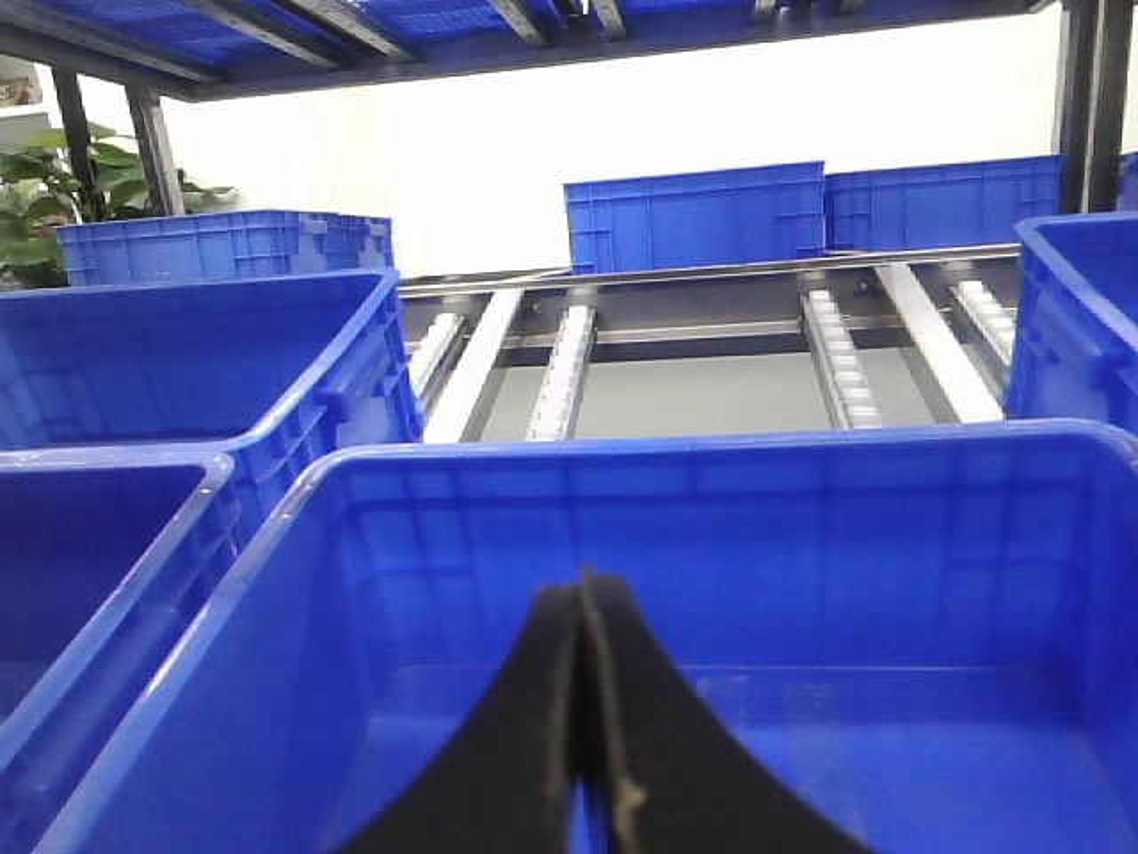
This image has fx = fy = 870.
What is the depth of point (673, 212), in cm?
132.0
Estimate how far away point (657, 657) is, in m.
0.092
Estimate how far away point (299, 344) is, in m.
0.796
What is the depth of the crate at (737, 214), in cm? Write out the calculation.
True size ≈ 37.8 cm
Edges: (570, 229), (822, 209)
Size in the image = √((822 - 570)² + (229 - 209)²) = 253 px
Distance from the camera = focal length × true size / size in the image = 870 × 37.8 / 253 = 130.0 cm
